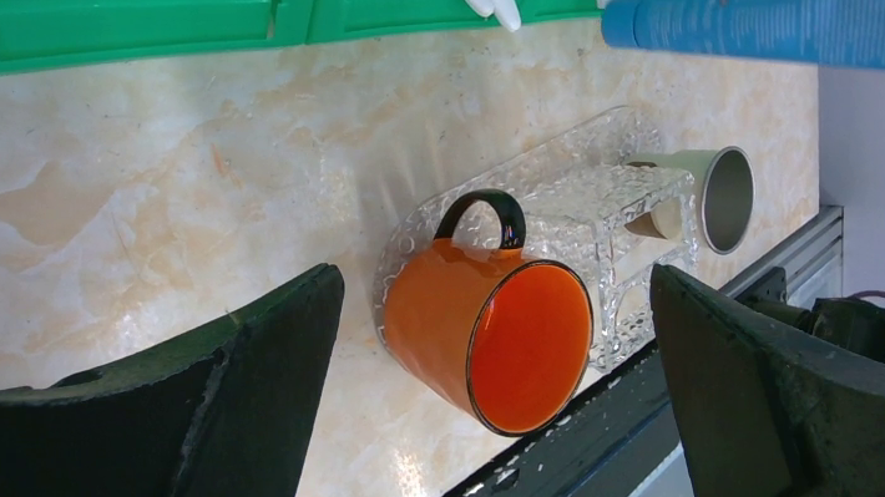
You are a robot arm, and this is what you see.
How far does the green plastic compartmented bin seen at (133,6) sit to either side of the jaws, in centimetres? Round it.
12 cm to the left
Is the orange steel-lined mug seen at (460,328) less than 25 cm from where the fingers end? Answer yes or no.
Yes
What is the remaining forward travel for the fingers to reach the green plastic compartmented bin seen at (133,6), in centimetres? Round it.
9 cm
